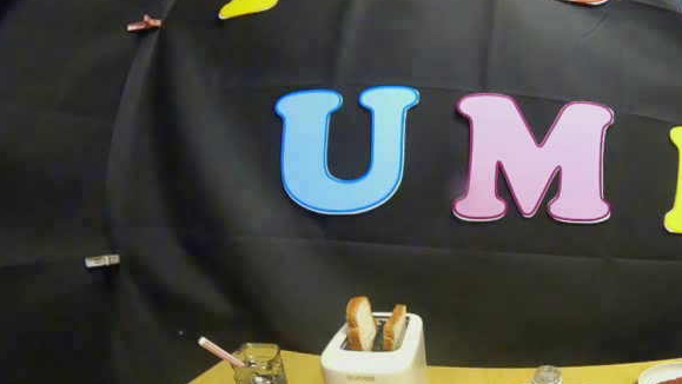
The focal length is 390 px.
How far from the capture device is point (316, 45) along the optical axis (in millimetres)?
869

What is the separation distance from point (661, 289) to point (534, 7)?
87.3 centimetres

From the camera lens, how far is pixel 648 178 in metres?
0.68

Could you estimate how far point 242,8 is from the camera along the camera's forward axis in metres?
0.94

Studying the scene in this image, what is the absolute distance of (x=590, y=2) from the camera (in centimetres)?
74.5

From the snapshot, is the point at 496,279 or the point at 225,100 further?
the point at 225,100

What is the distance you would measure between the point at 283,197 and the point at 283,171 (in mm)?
63

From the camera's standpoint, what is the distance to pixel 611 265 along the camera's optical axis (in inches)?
26.85

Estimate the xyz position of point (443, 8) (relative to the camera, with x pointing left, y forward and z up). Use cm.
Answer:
(-19.3, 81.7, 51.0)

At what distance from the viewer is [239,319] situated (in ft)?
2.83

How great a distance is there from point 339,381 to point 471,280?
1.426 feet

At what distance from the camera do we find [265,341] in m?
0.85

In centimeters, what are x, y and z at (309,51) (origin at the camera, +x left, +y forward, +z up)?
(10.4, 87.1, 37.6)

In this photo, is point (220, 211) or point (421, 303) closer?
point (421, 303)

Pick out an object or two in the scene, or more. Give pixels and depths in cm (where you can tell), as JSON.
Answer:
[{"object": "glass jar", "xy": [260, 378]}, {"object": "white toaster", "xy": [376, 378], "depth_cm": 40.6}]

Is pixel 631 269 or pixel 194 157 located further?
pixel 194 157

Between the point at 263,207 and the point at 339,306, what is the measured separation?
0.30 metres

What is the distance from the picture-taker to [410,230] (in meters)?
0.79
